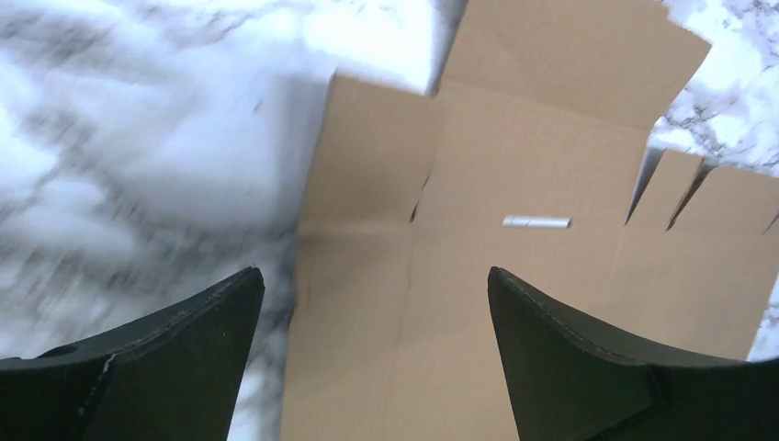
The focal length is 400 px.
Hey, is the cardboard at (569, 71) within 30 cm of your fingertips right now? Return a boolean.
true

